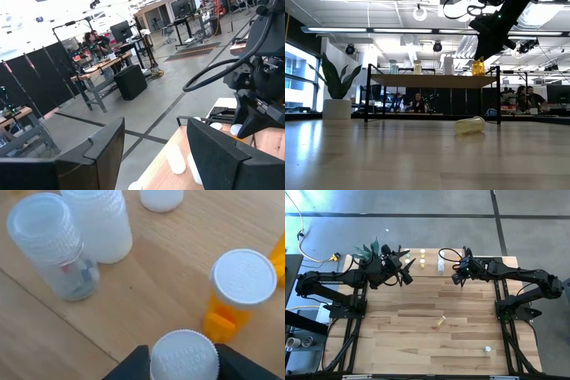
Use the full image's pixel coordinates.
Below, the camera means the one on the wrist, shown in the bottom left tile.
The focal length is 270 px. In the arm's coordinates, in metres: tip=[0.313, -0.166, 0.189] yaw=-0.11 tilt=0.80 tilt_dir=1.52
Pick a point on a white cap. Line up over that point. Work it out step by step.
White cap: pixel (184, 364)
Going straight down, the gripper lands at: (184, 355)
Gap right in the image ≈ 0.000 m
Gap up in the image ≈ -0.007 m
Image right, in the arm's axes = (cos(yaw), sin(yaw)) = (cos(-0.11), sin(-0.11)) = (0.994, -0.110)
Image up, in the arm's axes = (-sin(yaw), cos(yaw)) = (0.110, 0.994)
Move = gap right × image right + gap up × image up = 0.000 × (0.994, -0.110) + (-0.007) × (0.110, 0.994) = (-0.001, -0.007) m
Goal = tip + move = (0.313, -0.166) + (-0.001, -0.007) = (0.312, -0.173) m
Length of the move = √((-0.001)² + (-0.007)²) = 0.007 m
Already lined up (within 0.02 m)? 0.007 < 0.02, so yes
